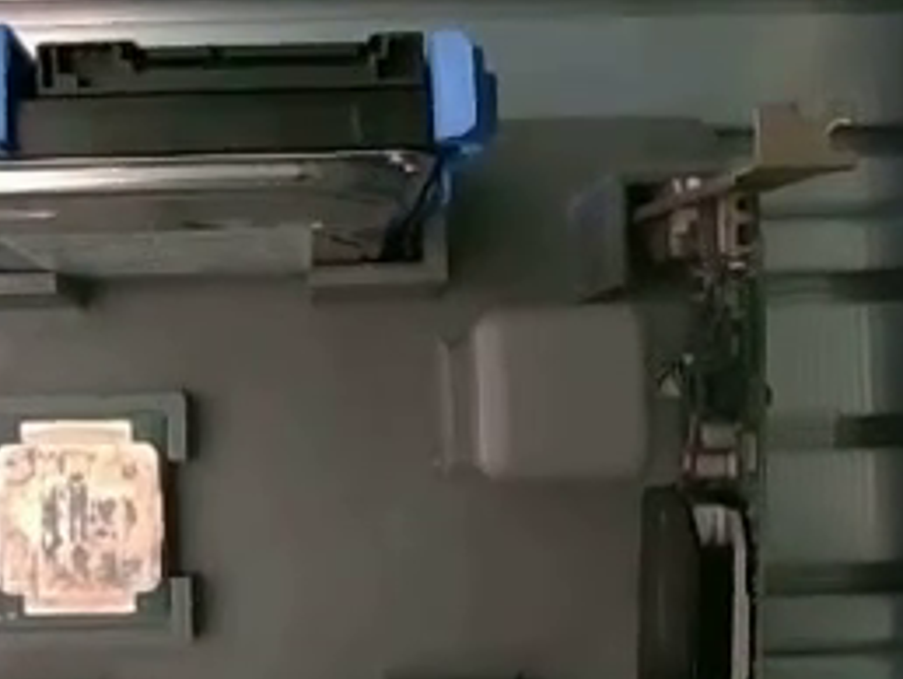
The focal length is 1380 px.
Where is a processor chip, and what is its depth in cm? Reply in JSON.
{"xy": [75, 502], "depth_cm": 34.9}
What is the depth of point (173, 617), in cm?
35.2
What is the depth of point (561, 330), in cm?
22.9
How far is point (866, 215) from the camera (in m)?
0.375
